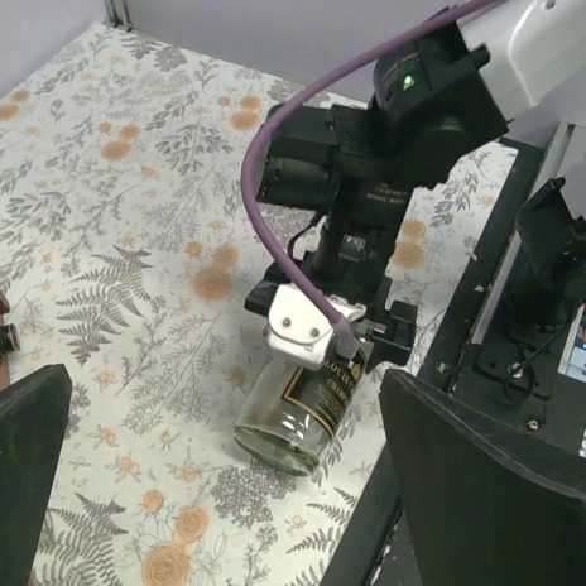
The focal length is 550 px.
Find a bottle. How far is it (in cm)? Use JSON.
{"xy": [297, 400], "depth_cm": 42.6}
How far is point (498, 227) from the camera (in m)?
0.63
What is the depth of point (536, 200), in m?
0.48
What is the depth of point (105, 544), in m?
0.46
